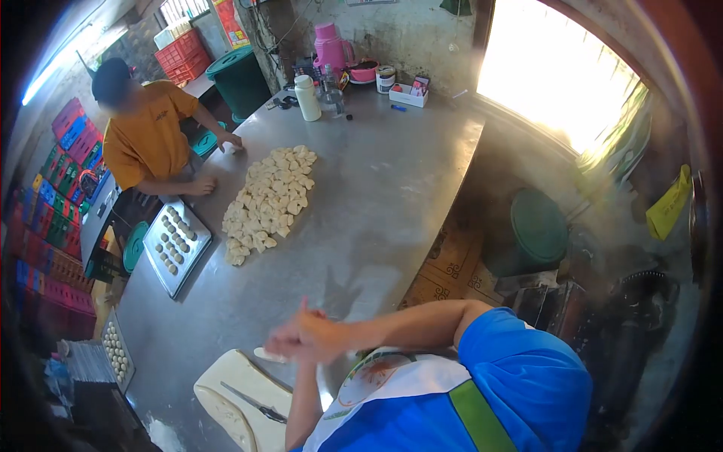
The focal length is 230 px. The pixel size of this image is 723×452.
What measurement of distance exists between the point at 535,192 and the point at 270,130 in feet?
5.009

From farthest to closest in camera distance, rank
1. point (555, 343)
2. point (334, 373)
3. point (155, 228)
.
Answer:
point (155, 228) > point (334, 373) > point (555, 343)

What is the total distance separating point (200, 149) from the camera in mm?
1599

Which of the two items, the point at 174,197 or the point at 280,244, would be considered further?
the point at 174,197

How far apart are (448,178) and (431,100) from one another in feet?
1.629

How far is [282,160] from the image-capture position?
32.81 inches

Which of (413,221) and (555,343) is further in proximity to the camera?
(413,221)

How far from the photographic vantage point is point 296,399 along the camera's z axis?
39.9cm

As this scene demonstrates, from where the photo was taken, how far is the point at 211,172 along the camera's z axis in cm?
94.5

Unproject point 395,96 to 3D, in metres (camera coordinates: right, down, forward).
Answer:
(0.206, -0.677, 1.029)

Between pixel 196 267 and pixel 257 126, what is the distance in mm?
806

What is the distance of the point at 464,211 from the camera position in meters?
1.403

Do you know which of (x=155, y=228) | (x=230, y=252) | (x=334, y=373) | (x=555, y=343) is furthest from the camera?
(x=155, y=228)

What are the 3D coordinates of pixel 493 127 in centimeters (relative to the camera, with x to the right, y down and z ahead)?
(77.5, -56.8, 103.3)

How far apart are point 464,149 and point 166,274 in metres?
1.420

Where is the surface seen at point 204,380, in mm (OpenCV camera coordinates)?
(-539, 540, 567)

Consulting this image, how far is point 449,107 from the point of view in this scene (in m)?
1.020

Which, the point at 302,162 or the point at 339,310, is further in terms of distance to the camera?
the point at 302,162

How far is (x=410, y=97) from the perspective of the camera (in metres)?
1.025

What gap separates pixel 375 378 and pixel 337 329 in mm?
108

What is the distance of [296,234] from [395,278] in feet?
1.245

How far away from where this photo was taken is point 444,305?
1.184ft

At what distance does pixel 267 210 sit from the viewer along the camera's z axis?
773mm
